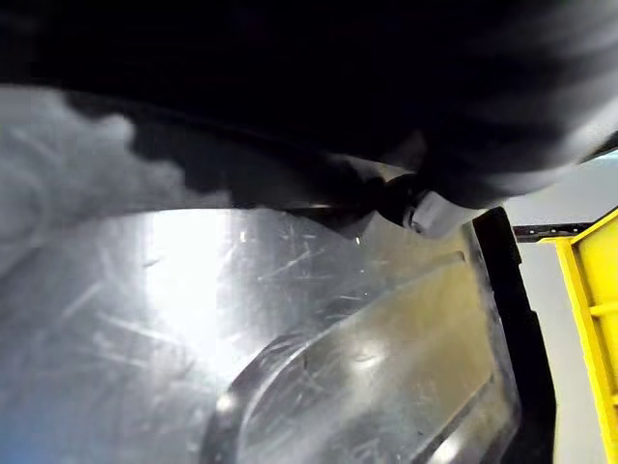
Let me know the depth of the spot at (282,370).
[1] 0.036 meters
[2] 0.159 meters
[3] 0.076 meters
3
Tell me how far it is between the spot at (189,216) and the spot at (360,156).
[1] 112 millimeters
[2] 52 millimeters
2
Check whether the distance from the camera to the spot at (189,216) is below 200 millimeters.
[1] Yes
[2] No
1
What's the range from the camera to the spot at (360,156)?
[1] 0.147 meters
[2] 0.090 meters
2
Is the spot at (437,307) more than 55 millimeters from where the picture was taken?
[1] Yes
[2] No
1
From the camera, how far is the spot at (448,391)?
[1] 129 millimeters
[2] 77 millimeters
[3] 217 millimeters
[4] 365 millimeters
1
